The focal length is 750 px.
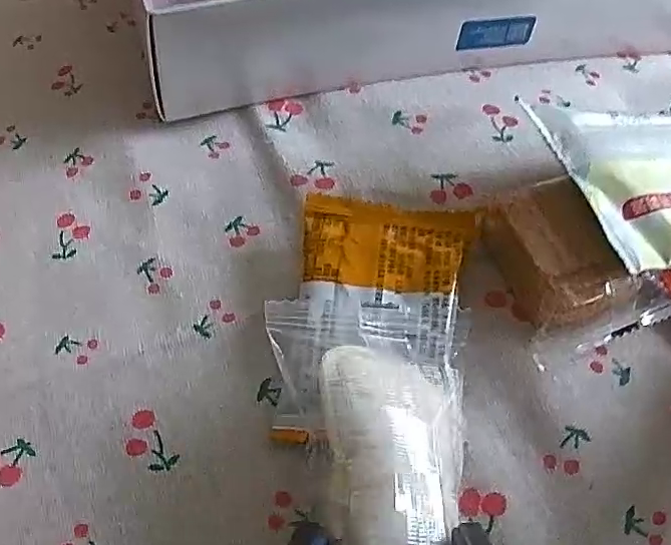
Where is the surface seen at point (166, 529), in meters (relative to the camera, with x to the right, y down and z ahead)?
(-0.043, 0.063, 0.174)

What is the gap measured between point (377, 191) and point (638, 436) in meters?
0.109

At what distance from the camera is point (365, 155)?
24.7 centimetres

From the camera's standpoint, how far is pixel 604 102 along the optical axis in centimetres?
27.5

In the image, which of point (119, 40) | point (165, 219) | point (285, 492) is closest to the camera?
point (285, 492)

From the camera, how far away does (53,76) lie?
0.275 meters

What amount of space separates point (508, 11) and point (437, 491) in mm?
186

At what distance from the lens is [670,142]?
23.2 cm

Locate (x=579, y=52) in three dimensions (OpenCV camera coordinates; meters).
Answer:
(0.098, -0.093, 0.288)

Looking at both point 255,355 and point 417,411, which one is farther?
point 255,355

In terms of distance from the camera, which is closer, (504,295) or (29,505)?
(29,505)

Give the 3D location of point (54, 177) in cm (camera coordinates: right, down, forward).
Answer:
(-9.6, -3.4, 24.3)

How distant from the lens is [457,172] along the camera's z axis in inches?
9.54

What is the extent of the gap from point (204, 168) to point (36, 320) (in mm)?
75

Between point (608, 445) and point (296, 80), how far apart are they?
0.160 meters

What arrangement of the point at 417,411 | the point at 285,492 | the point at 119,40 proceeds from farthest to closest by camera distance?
the point at 119,40
the point at 285,492
the point at 417,411

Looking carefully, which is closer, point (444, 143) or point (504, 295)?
point (504, 295)

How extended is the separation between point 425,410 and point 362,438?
17 mm

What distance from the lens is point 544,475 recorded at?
0.597 feet

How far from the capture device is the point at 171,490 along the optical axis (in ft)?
0.592

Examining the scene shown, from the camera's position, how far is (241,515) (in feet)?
0.581

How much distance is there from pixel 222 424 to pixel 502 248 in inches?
3.68

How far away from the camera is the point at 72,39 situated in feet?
0.946
